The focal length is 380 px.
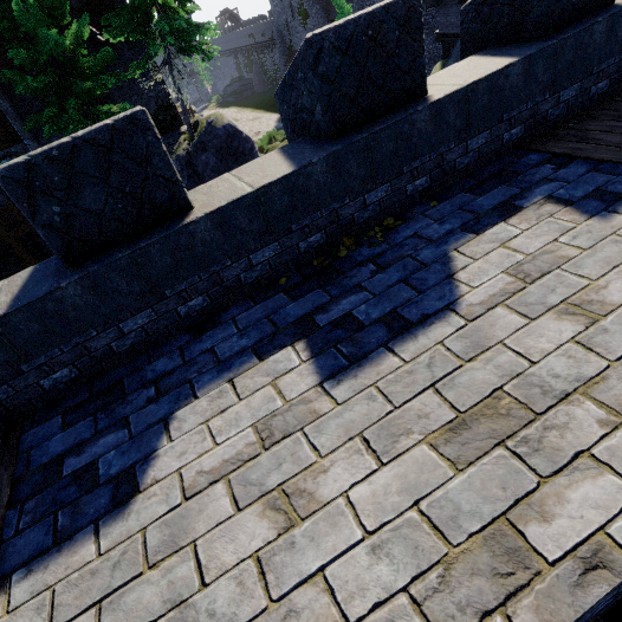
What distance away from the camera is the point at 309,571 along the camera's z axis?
206 centimetres

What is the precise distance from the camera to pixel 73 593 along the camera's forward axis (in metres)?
2.26

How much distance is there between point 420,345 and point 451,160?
9.25ft

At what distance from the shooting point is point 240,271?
13.4ft

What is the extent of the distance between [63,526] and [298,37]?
59841 mm

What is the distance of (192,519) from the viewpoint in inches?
96.1

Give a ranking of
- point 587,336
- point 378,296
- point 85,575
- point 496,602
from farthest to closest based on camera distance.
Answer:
point 378,296, point 587,336, point 85,575, point 496,602

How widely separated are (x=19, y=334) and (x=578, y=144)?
20.9ft

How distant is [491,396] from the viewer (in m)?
2.61

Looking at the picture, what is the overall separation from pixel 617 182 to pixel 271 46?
74.3 metres

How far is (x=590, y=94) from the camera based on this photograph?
17.4ft

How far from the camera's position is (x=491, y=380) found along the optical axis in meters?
2.66

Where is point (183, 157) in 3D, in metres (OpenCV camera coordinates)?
(-7.10, -8.50, 20.60)

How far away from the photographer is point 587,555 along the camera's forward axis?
1.87m

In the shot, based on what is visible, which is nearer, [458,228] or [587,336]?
[587,336]

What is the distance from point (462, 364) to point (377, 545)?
1393mm

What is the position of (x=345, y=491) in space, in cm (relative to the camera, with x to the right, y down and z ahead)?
(21, 112, 236)

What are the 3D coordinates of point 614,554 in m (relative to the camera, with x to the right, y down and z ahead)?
(1.40, 1.13, 1.85)

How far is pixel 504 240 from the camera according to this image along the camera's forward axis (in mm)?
3792

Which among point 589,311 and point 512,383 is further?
point 589,311

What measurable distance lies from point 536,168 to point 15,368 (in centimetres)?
601

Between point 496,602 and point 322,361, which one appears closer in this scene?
point 496,602

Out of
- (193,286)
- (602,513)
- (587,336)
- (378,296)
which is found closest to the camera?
(602,513)
